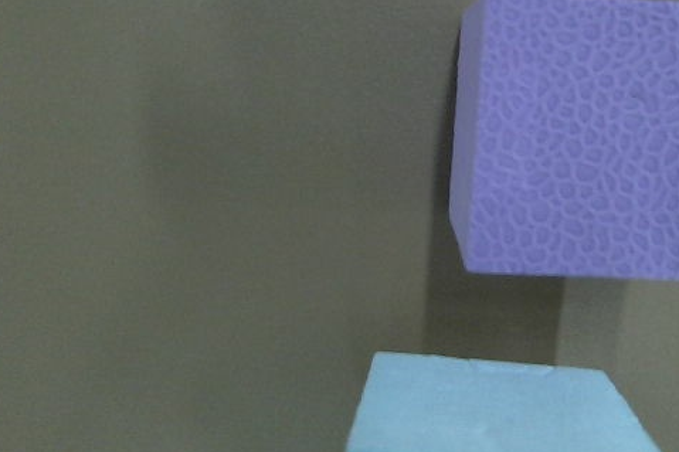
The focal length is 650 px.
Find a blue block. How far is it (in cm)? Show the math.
Location: (499, 430)
Endpoints: (353, 423), (641, 423)
Apparent size = 641 - 353 = 288 px
True size ≈ 5.9 cm
Depth = focal length * true size / apparent size = 650 * 5.9 / 288 = 13.3 cm
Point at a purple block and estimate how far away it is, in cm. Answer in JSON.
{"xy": [611, 153], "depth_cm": 14.0}
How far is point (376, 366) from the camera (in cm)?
15.3
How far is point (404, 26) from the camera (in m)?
0.193
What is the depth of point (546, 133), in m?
0.139
